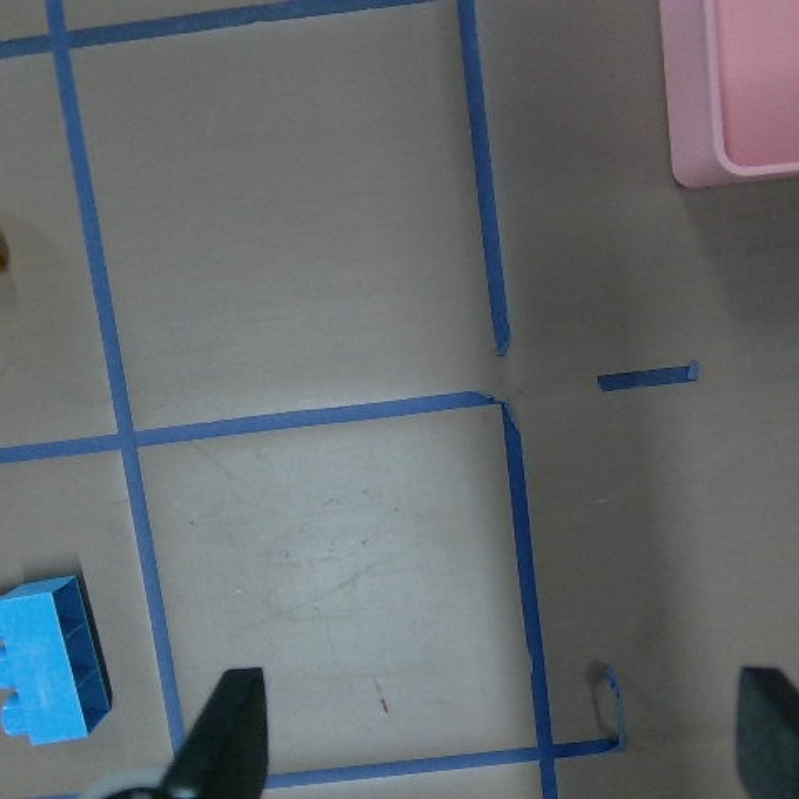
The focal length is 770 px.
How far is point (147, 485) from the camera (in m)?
0.487
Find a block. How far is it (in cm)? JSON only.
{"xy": [45, 661], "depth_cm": 46.9}
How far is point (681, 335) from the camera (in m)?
0.472
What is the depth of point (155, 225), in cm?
46.6
